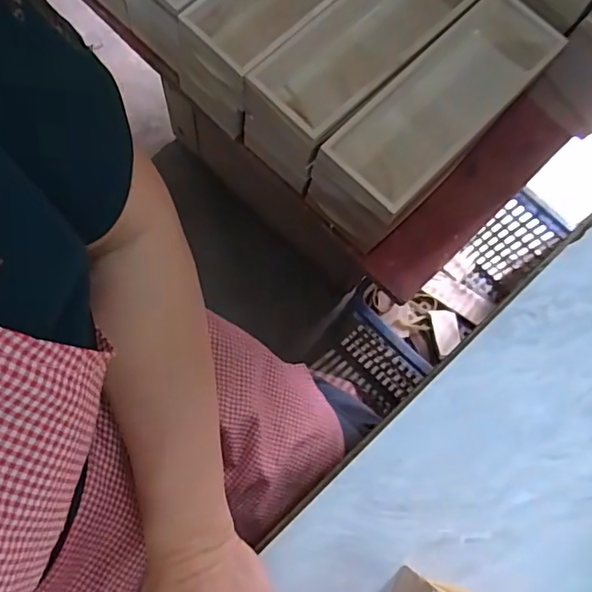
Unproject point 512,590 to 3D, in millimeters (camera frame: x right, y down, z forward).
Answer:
(144, 199, 362)

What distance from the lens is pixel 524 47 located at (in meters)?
0.646

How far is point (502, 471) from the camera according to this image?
1.233 feet

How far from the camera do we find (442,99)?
645mm

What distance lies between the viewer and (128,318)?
0.288 meters

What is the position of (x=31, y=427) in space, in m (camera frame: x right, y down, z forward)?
(-0.095, 0.048, 0.178)

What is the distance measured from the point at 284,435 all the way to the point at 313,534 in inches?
4.80

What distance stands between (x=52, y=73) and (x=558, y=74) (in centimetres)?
65.4

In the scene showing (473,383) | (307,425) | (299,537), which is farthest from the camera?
(307,425)

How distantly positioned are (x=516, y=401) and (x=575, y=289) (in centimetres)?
9.7

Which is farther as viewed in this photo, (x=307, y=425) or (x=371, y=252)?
(x=371, y=252)

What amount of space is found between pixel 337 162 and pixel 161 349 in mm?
326

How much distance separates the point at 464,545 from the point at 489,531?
20mm

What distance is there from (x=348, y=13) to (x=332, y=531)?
55.7 cm

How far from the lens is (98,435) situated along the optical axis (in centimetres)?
32.7

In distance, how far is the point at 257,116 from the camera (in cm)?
60.8

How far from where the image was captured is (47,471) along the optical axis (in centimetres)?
18.8

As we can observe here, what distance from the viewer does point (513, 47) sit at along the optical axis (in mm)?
662

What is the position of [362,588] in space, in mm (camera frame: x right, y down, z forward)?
(43, 197, 349)

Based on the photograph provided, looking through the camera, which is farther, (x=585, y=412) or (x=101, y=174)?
(x=585, y=412)

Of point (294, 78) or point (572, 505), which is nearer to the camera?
point (572, 505)

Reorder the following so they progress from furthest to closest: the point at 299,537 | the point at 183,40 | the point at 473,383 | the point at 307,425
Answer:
the point at 183,40, the point at 307,425, the point at 473,383, the point at 299,537

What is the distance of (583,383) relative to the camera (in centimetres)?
40.3
